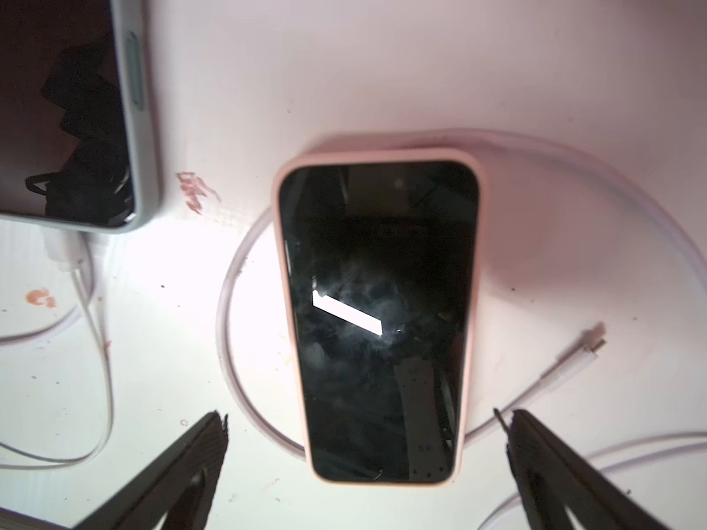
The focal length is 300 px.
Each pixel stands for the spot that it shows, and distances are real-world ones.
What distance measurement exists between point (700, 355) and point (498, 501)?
0.122 m

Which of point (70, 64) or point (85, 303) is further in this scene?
point (85, 303)

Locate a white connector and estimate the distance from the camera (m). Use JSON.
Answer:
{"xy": [63, 250], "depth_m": 0.119}

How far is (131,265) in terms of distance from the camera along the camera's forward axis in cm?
13.1

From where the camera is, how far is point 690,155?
0.104 meters

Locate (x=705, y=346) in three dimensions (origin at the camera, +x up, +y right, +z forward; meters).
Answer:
(-0.034, 0.158, 0.130)

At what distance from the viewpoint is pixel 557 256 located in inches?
4.71

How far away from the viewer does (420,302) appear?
0.117 meters

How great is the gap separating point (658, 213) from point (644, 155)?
2.3 centimetres

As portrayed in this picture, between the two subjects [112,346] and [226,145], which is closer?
[226,145]

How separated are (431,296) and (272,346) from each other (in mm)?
78

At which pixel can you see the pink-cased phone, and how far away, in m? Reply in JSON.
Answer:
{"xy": [379, 321], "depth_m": 0.121}

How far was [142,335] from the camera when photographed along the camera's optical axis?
0.143 meters

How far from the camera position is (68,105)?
99 millimetres

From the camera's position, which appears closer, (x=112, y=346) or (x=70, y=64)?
(x=70, y=64)

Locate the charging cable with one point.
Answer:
(226, 312)

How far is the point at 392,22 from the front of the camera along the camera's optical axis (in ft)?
0.314

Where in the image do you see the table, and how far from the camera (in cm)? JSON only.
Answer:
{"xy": [402, 69], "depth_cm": 10.0}

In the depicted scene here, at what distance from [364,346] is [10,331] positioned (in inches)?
6.64

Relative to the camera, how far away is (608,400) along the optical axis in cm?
14.3

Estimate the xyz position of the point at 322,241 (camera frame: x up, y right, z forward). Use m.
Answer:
(0.008, -0.011, 0.110)
